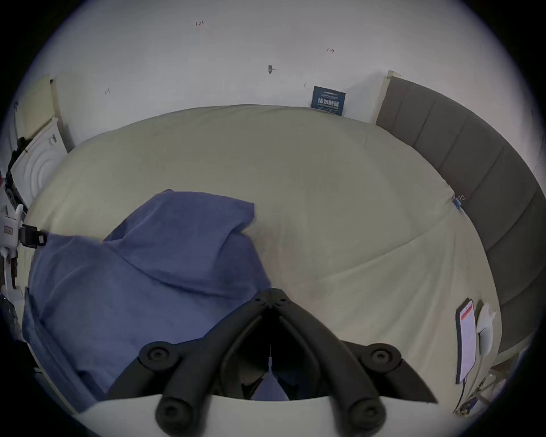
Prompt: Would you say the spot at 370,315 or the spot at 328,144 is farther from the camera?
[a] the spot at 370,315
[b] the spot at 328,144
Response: b

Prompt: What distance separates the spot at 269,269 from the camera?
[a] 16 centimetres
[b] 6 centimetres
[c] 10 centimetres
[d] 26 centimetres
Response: a

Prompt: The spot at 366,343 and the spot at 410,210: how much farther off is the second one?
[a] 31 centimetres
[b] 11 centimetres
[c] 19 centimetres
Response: b

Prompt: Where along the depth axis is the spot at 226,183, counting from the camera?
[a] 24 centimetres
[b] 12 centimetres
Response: a

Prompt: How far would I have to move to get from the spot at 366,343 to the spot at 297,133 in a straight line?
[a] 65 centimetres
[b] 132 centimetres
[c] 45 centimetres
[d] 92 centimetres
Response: c

